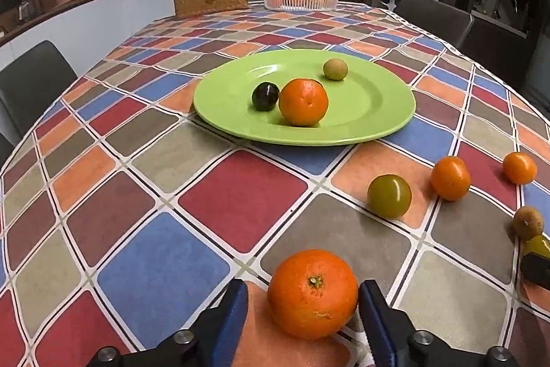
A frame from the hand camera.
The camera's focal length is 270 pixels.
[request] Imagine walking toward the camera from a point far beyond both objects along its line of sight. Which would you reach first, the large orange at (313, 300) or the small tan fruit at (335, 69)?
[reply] the small tan fruit
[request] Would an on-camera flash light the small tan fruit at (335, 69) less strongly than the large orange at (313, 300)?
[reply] yes
